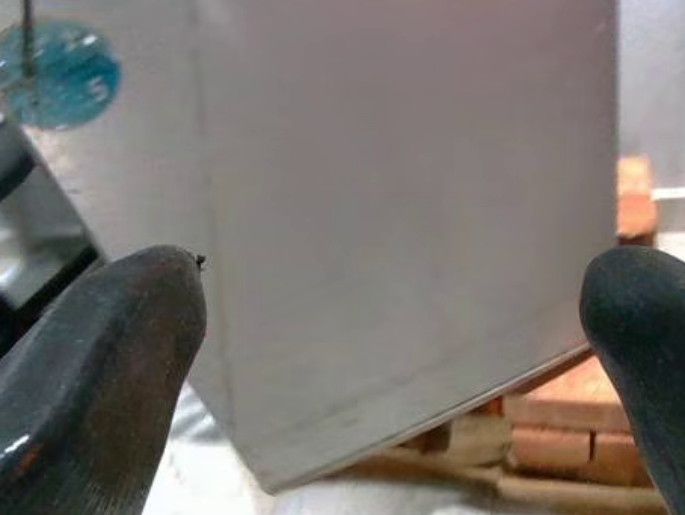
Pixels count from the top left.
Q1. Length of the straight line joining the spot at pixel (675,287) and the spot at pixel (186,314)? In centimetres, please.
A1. 6.9 cm

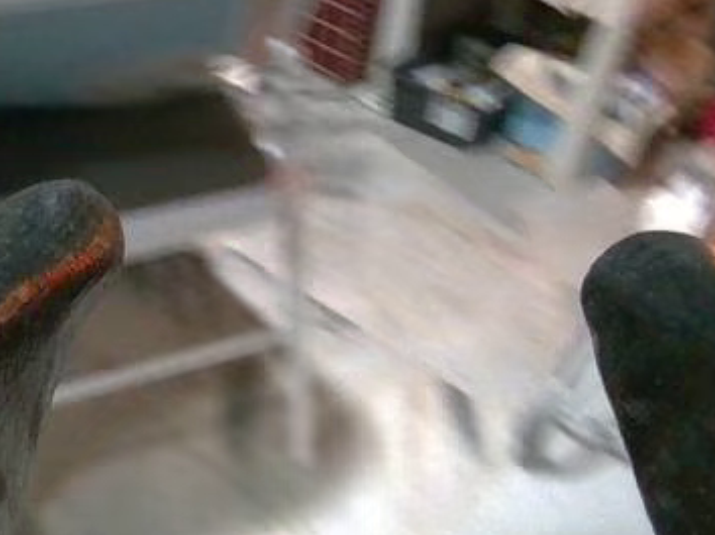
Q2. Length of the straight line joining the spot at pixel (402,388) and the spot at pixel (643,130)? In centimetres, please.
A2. 66.7 cm

